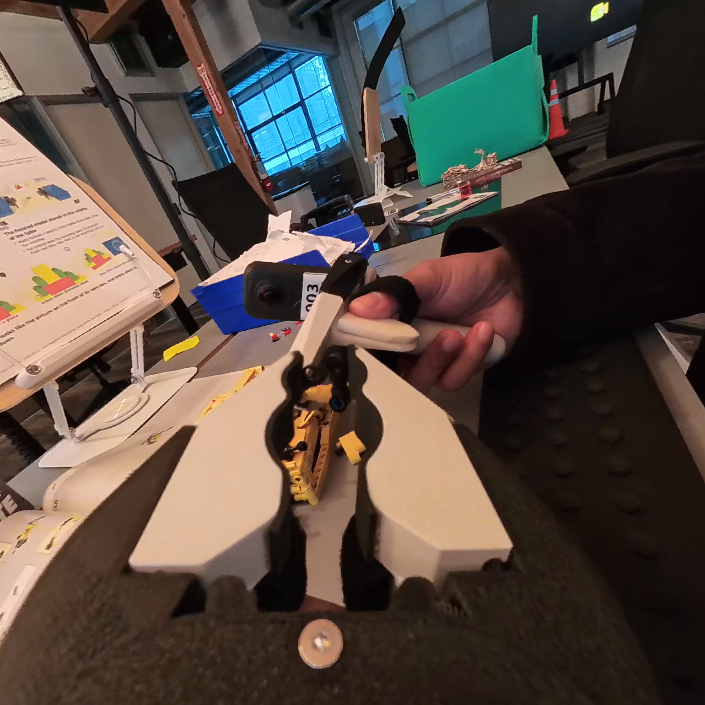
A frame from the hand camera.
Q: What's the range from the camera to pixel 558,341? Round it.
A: 29cm.
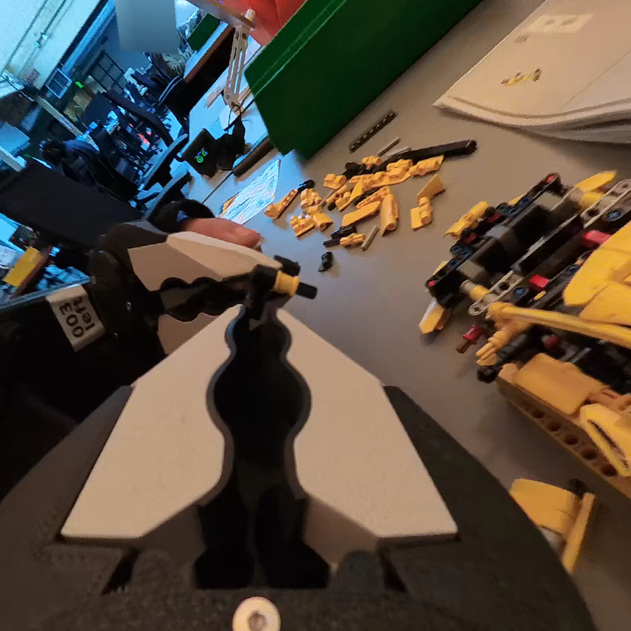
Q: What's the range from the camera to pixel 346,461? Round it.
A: 8cm.
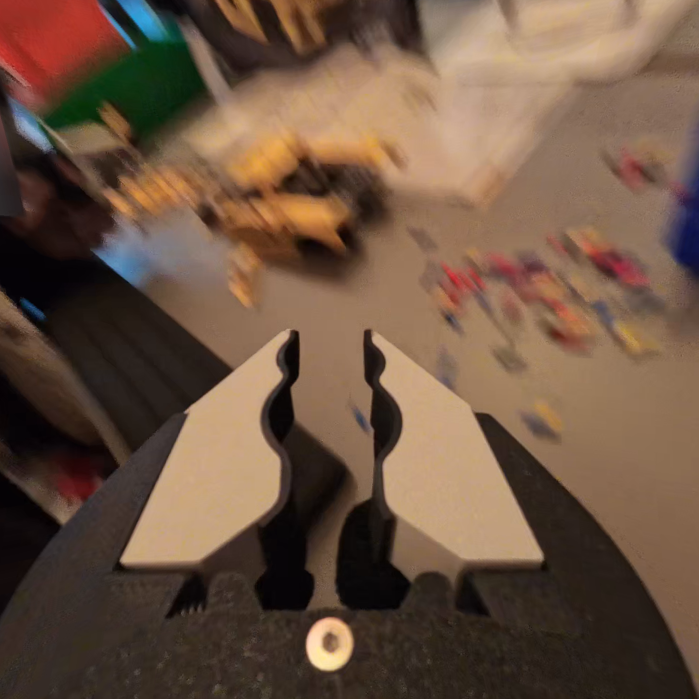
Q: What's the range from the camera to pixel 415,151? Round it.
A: 44cm.
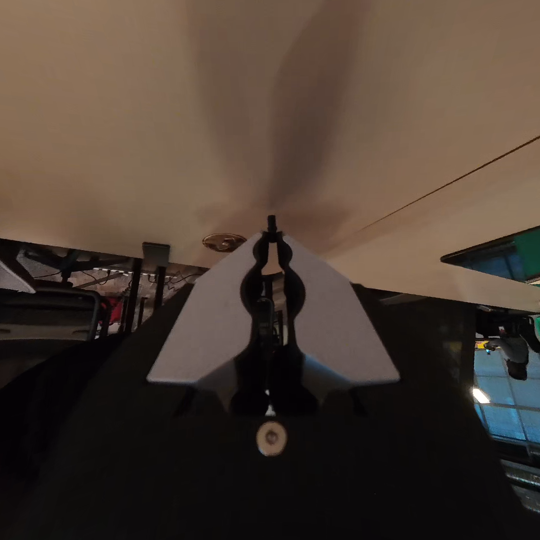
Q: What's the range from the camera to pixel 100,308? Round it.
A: 156cm.
